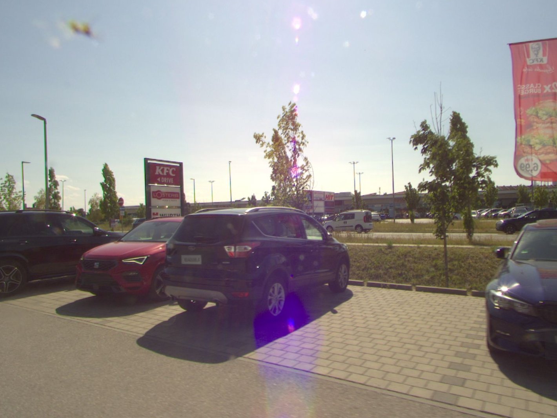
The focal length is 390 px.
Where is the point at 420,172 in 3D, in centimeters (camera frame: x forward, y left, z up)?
(1242, -461, 113)

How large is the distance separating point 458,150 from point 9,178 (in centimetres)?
3280

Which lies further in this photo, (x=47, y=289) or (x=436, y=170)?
(x=436, y=170)

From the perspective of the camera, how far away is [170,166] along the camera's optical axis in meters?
21.6

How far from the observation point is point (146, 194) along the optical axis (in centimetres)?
2036

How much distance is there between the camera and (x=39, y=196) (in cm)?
7939

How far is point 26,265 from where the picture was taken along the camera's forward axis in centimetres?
866

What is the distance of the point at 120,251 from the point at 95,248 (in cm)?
87

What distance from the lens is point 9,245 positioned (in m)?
8.23

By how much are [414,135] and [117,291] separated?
975 centimetres

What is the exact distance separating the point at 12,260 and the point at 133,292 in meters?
3.33

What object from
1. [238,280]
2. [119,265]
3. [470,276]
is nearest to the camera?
[238,280]

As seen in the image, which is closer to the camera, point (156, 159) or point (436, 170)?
point (436, 170)

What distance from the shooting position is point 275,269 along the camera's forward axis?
564 centimetres

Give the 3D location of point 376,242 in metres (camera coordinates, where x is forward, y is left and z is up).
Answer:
(20.54, -5.27, -1.76)

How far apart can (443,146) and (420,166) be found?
6.00 feet

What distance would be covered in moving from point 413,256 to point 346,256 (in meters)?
8.19

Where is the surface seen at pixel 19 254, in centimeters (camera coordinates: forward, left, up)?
(838, 554, -94)

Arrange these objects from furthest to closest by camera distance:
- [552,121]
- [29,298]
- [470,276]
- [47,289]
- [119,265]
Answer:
[470,276] → [552,121] → [47,289] → [29,298] → [119,265]

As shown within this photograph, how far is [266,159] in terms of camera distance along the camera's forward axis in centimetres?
1500

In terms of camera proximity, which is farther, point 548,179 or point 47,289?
point 548,179

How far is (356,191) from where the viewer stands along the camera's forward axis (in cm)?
7387

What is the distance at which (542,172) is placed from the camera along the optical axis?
1087 centimetres
